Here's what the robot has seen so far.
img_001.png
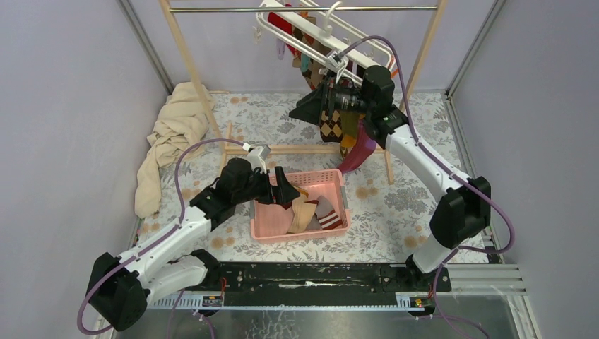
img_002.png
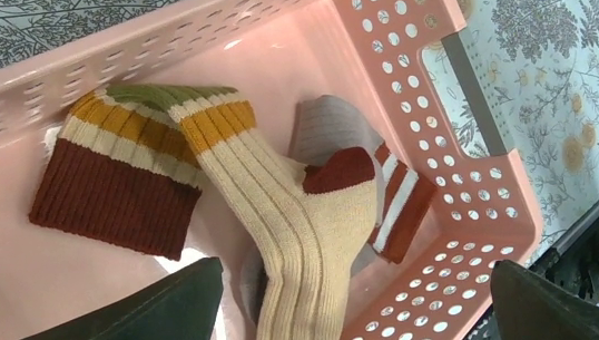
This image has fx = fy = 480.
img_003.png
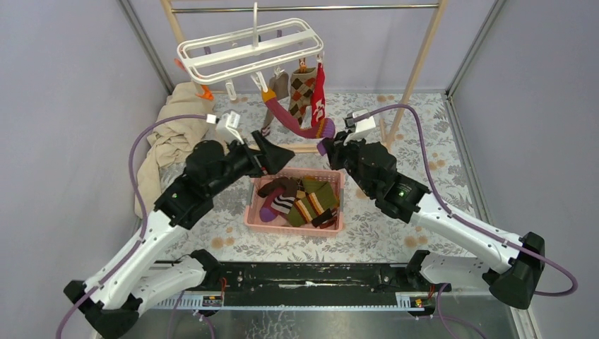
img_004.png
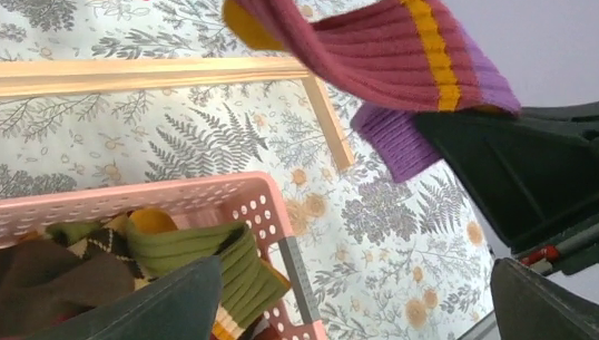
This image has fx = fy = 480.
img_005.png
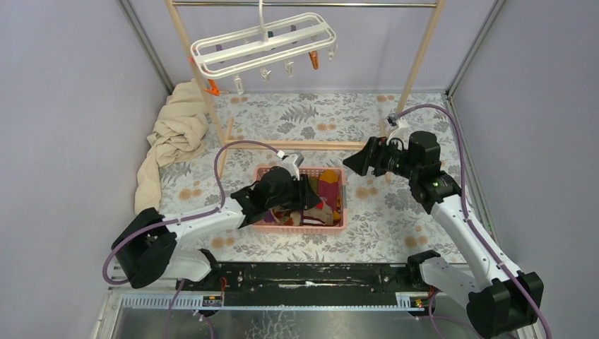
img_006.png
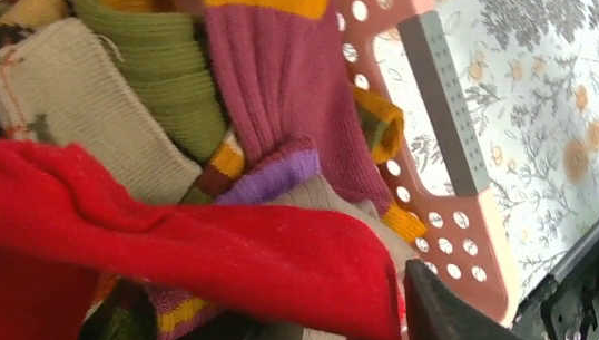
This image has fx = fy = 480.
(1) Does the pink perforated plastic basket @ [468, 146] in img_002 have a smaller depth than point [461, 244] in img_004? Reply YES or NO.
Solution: YES
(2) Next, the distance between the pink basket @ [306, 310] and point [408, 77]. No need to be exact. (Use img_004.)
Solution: 11 inches
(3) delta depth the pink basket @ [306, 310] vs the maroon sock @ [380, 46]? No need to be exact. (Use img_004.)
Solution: 8 inches
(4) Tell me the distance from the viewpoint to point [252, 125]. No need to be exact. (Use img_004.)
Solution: 22 inches
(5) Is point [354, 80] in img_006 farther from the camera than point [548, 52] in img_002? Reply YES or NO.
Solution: NO
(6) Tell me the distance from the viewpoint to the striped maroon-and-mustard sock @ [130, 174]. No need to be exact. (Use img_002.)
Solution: 10 inches
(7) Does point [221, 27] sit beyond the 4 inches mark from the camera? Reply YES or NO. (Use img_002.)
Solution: YES
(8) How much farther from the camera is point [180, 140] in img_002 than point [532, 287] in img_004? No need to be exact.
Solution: 6 inches
